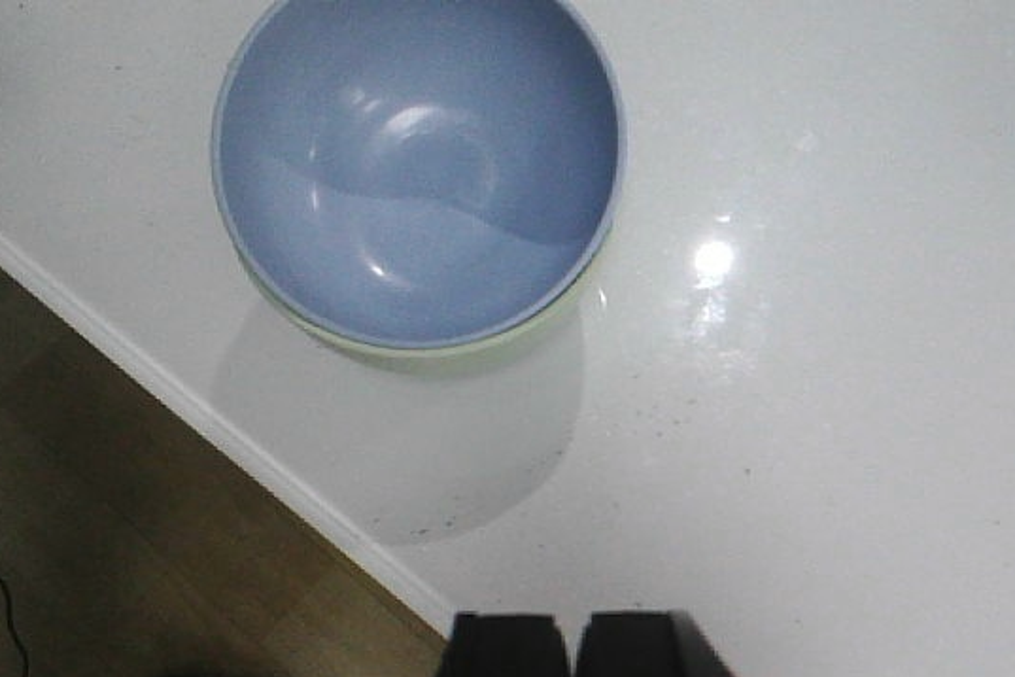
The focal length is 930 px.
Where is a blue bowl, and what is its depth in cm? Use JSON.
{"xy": [420, 152], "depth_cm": 36.3}
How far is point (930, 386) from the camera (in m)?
0.355
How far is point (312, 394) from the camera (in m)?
0.356
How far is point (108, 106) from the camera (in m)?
0.406
